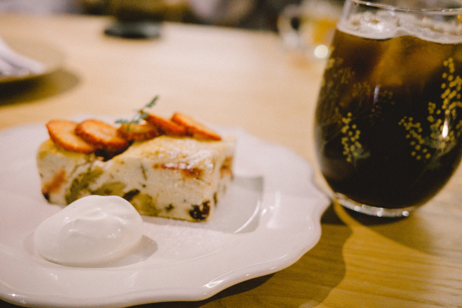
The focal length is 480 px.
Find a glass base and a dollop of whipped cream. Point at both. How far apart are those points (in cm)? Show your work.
Glass base: pixel (371, 209), depth ≈ 25.8 cm
Dollop of whipped cream: pixel (90, 231), depth ≈ 22.0 cm
Offset across the image ≈ 13.9 cm
Depth offset = 25.8 − 22.0 = 3.8 cm
Straight-line distance = √(offset across the image² + depth offset²) = √(13.9² + 3.8²) = 14.4 cm
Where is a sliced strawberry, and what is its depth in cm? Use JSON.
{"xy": [101, 136], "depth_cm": 26.3}
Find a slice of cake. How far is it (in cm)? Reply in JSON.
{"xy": [142, 174], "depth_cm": 26.0}
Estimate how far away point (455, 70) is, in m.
0.224
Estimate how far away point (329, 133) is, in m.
0.251
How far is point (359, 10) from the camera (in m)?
0.239
